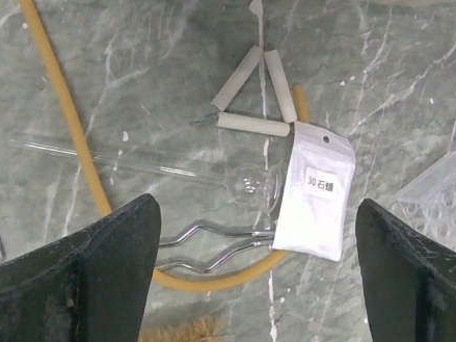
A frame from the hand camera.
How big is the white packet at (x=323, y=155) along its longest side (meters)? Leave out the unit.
0.094
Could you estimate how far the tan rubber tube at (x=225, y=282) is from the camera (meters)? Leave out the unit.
0.321
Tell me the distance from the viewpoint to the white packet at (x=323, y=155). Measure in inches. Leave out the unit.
13.4
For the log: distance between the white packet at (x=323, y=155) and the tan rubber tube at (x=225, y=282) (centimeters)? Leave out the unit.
11.7
